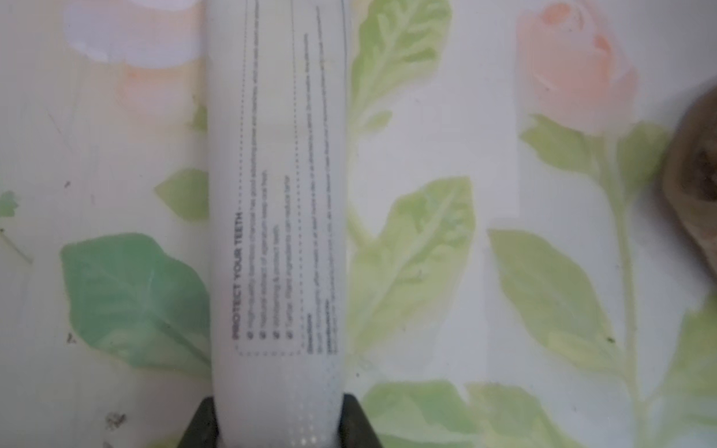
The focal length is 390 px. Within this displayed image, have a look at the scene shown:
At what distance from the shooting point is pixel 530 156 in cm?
13.2

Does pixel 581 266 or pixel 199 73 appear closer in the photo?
pixel 199 73

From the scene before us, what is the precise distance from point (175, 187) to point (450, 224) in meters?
0.080

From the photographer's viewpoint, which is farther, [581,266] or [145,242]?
[581,266]

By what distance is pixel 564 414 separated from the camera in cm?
12.0

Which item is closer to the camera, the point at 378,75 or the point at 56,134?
the point at 56,134

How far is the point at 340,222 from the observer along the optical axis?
0.372 feet

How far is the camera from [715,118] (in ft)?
0.476

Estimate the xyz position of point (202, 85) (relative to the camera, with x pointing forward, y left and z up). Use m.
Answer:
(0.109, 0.047, 0.039)

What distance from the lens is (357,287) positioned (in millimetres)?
111

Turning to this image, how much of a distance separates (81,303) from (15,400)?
2.6 cm

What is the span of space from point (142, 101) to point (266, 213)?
1.91 inches

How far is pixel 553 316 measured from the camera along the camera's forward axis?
0.125 metres

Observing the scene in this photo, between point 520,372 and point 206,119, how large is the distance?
0.364 ft

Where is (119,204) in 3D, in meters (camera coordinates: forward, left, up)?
(0.098, 0.067, 0.005)

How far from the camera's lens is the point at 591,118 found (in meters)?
0.140

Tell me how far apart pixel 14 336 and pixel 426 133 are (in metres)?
0.127

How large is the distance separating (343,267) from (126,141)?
0.071 meters

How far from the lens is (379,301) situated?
11.2 centimetres

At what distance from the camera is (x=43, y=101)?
9.6 cm

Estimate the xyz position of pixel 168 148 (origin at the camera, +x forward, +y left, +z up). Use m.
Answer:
(0.103, 0.055, 0.021)
